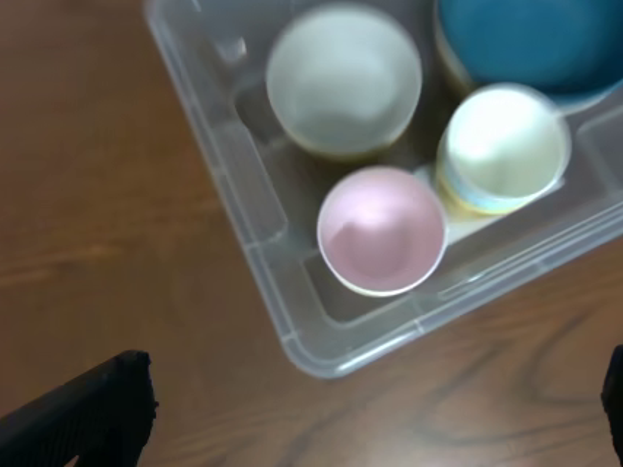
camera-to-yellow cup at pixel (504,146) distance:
34 centimetres
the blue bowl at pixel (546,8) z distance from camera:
43 centimetres
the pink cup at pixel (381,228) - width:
8 centimetres
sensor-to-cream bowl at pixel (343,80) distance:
42 centimetres
